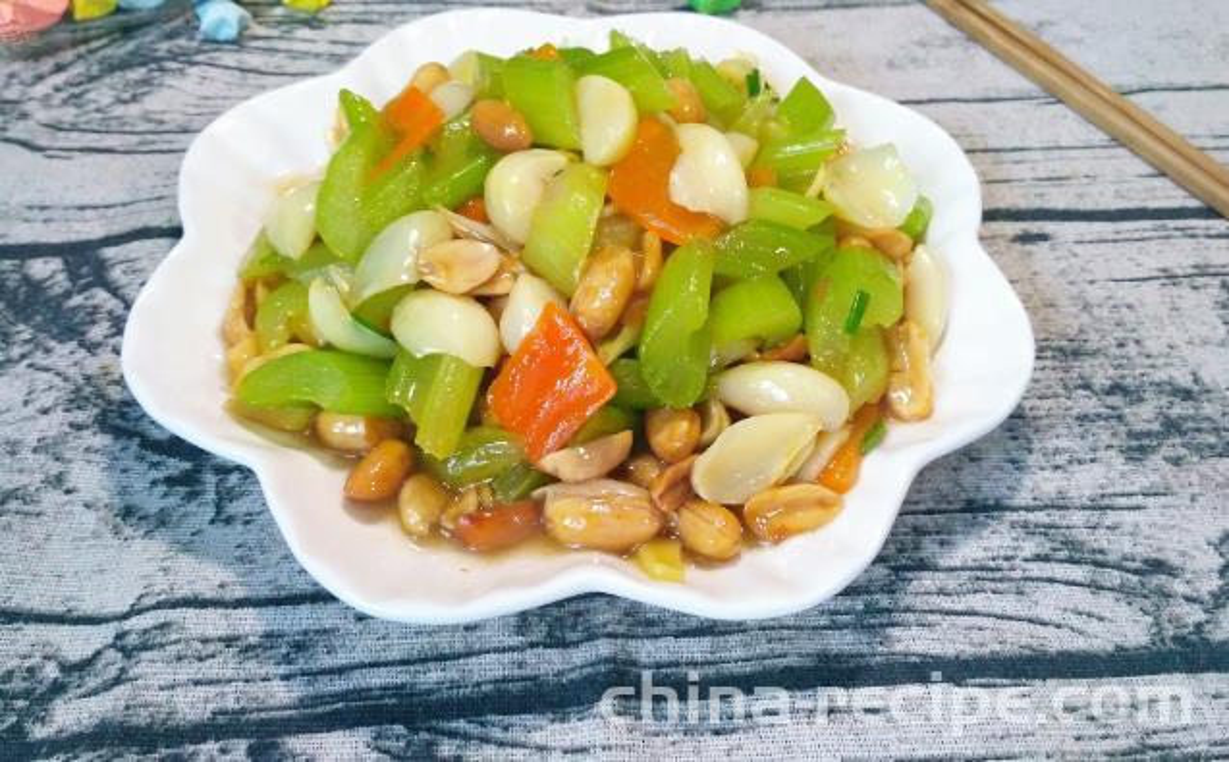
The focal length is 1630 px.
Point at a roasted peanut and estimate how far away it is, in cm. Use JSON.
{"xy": [600, 516], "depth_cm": 28.9}
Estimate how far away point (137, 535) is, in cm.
31.8
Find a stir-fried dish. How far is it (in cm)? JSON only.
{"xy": [595, 305], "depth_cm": 29.3}
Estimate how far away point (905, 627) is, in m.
0.303
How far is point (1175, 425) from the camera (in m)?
0.339
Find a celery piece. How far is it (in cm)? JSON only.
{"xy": [361, 186], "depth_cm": 31.6}
